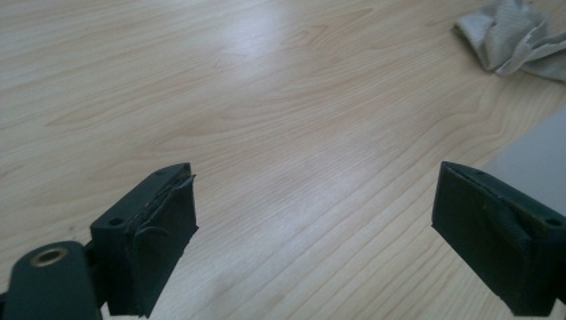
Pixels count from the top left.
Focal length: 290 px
What distance is the spot at (62,191) from the camera at? Answer in a sentence.
=> It's roughly 6.8 inches from the lens.
need distance the spot at (250,220) to the spot at (42,279)
Tell me briefly.
=> approx 5.0 inches
Give an estimate of the distance between the spot at (120,60) and the spot at (378,58). Tell me briefly.
=> Roughly 9.0 inches.
Find the depth of the spot at (389,26). Tell me briefly.
=> Looks like 12.3 inches.
